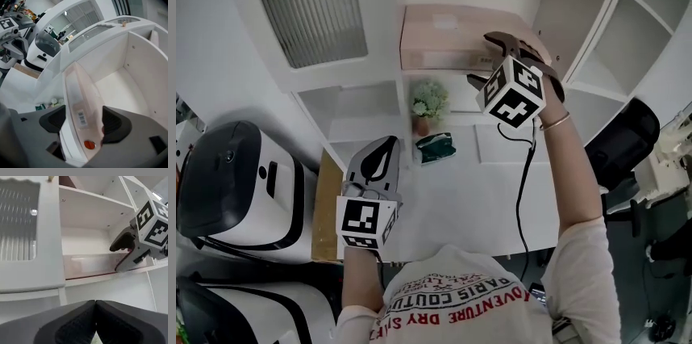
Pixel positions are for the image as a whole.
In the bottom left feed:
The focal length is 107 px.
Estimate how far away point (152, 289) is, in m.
0.706
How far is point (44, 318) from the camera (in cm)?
6.8
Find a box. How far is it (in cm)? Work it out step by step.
Pixel: (84, 266)
Endpoints: (95, 254), (96, 275)
Size in pixels = sqrt((96 - 95)^2 + (275 - 254)^2) = 21 px
Actual size ≈ 5.3 cm
Distance from the camera = focal length * actual size / size in pixels = 107 * 5.3 / 21 = 27.0 cm
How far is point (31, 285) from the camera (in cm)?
17.6
